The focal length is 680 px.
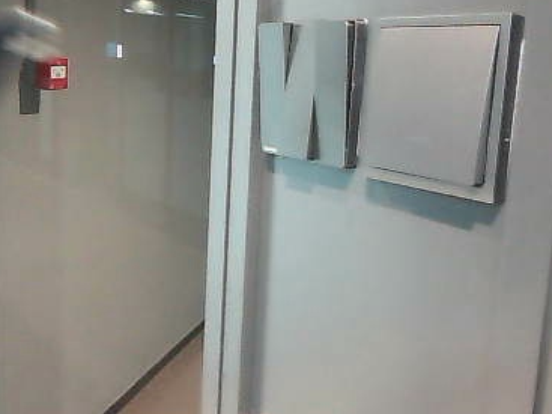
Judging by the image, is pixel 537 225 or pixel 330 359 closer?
pixel 537 225

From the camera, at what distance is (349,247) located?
1.337 ft

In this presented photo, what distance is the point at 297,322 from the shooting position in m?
0.452

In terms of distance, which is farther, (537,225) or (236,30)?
(236,30)

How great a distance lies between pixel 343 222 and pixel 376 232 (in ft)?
0.088

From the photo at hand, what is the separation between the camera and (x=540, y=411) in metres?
0.303

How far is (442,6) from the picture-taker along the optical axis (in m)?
0.336

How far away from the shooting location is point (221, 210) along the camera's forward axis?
0.485 meters

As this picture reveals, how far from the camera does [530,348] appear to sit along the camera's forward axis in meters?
0.305

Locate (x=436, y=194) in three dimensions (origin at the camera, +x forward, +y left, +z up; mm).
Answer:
(351, -83, 6)

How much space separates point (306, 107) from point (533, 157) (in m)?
0.157

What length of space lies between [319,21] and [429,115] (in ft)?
0.335

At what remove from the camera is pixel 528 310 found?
304 millimetres

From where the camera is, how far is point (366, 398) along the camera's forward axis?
408 millimetres

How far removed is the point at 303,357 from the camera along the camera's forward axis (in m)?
0.451

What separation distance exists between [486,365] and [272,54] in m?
0.226

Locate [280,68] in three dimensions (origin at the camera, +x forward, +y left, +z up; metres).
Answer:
(0.430, -0.003, 0.088)

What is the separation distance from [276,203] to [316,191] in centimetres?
4.2

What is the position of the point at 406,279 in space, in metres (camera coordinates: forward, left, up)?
(0.374, -0.072, -0.039)

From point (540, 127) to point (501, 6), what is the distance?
0.062 metres

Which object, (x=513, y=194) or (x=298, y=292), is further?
(x=298, y=292)
